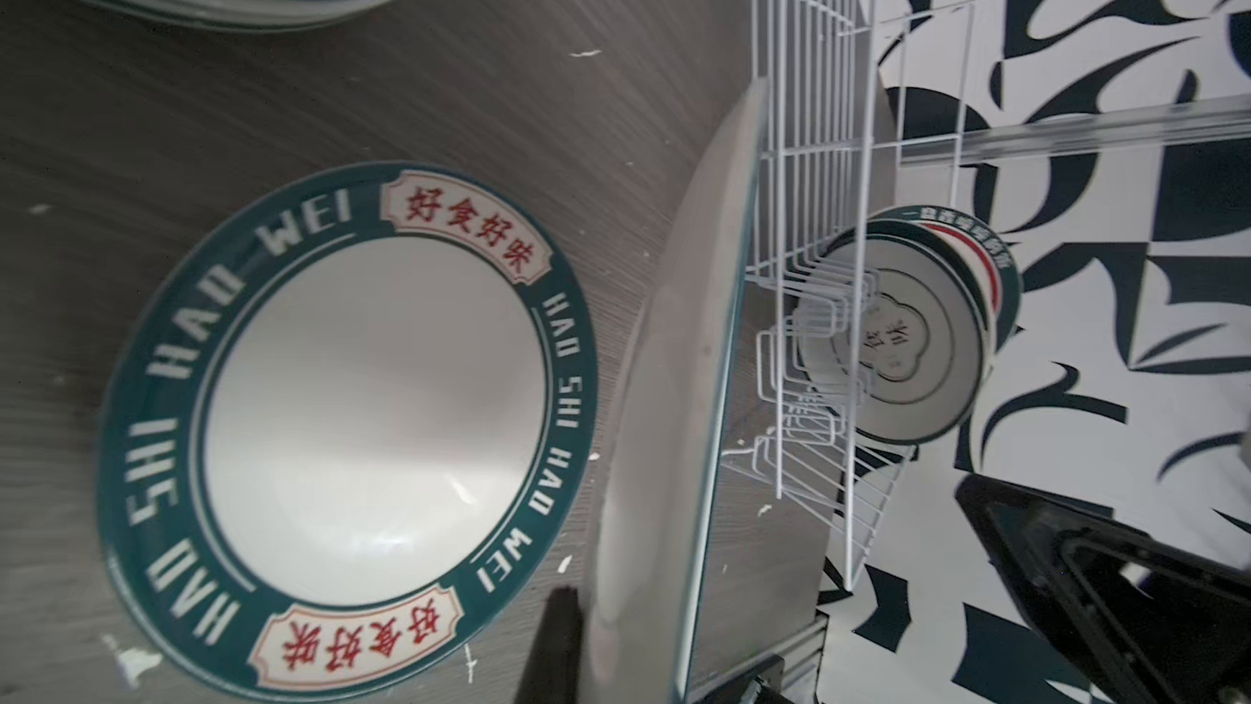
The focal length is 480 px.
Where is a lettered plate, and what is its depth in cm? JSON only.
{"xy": [351, 402], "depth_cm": 15.8}
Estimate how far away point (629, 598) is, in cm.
6.4
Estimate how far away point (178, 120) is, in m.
0.140
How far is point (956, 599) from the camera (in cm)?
67.2
